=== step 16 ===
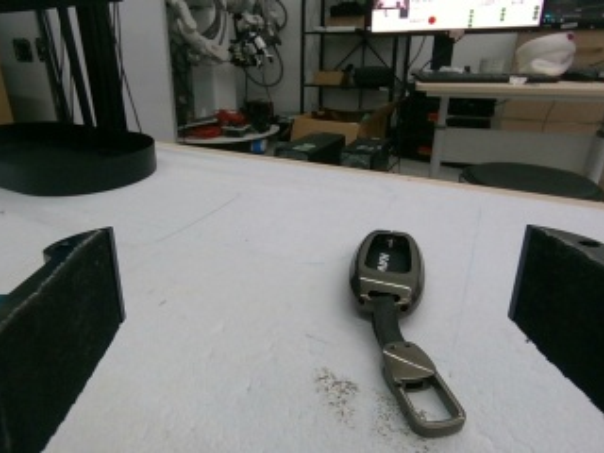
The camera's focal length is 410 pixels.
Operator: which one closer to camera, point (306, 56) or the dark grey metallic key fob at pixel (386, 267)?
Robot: the dark grey metallic key fob at pixel (386, 267)
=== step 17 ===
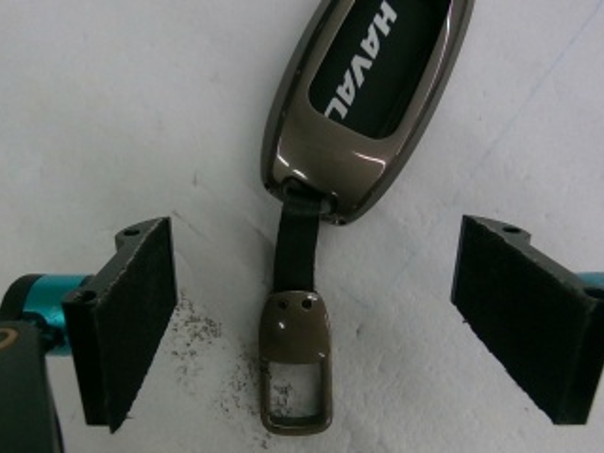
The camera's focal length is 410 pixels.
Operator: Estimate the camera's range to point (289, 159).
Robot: around 0.10 metres
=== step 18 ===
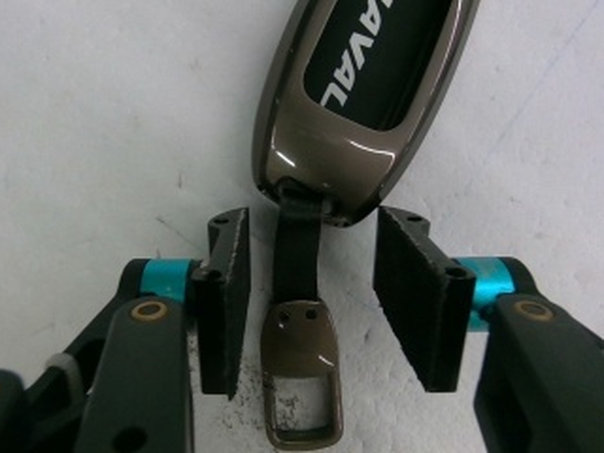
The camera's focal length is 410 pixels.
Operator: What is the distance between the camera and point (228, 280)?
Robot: around 0.07 metres
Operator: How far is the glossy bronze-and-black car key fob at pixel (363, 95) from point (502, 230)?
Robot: around 0.05 metres
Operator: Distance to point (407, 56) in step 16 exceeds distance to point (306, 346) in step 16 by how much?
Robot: around 2.72 metres
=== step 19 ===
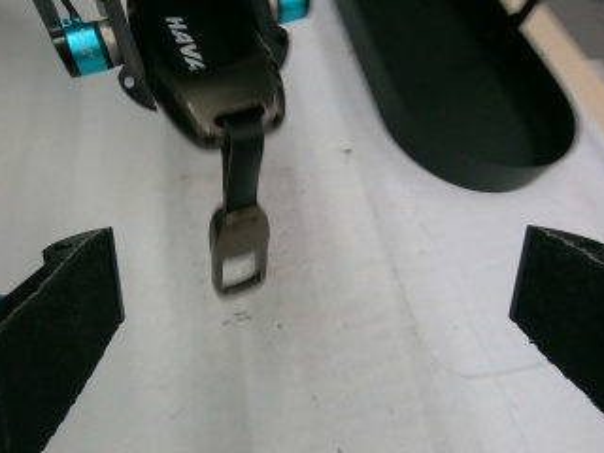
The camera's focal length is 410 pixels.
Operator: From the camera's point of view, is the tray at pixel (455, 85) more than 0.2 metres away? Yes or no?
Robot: yes
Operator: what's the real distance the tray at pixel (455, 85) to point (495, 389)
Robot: around 0.25 metres
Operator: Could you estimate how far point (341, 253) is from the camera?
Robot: around 0.26 metres
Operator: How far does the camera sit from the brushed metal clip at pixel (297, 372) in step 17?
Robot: around 0.12 metres
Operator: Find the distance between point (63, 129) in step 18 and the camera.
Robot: around 0.10 metres
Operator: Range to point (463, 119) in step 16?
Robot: around 2.39 metres
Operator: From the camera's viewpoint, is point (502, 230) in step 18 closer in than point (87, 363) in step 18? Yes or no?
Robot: no
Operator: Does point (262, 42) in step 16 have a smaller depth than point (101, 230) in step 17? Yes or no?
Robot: no
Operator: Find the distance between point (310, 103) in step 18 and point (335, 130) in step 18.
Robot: around 0.01 metres
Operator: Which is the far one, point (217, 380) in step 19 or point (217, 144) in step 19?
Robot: point (217, 380) in step 19
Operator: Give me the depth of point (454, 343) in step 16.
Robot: around 0.20 metres
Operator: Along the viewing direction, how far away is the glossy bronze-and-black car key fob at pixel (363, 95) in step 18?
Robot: around 0.09 metres
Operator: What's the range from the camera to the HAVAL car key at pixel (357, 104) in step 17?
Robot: around 0.11 metres
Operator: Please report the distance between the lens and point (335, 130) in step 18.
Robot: around 0.09 metres
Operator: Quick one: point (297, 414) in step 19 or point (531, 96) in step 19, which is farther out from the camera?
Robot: point (531, 96) in step 19
